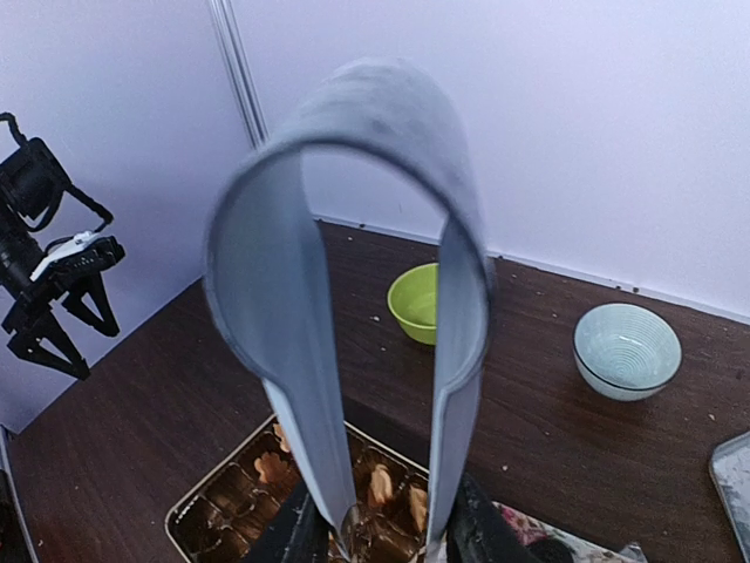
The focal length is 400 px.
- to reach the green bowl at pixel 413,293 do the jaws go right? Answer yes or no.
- yes
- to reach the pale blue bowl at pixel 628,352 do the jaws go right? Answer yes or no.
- yes
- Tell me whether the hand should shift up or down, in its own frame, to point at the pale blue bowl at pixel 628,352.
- The gripper should go down.
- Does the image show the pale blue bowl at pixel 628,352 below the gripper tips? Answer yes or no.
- No.
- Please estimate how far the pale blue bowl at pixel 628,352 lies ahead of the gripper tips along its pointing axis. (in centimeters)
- About 23.2 cm along the axis.
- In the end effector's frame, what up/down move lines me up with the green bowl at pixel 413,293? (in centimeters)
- Shift 12.3 cm down.
